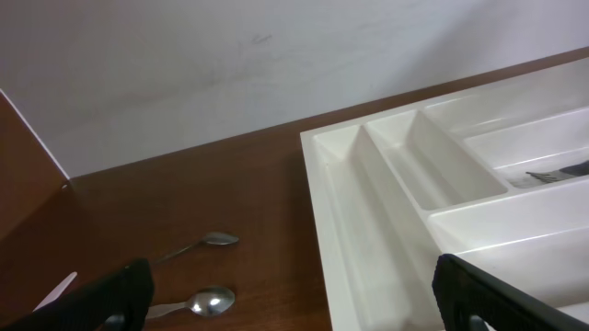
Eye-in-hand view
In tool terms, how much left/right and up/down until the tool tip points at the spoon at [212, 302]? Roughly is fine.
8 cm to the left and 17 cm down, then it's aligned.
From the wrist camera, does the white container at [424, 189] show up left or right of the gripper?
I'd say right.
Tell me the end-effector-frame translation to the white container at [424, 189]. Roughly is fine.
In the end effector's own frame, reaching the white container at [424, 189] takes a move of 15 cm to the right, 11 cm down and 24 cm forward.
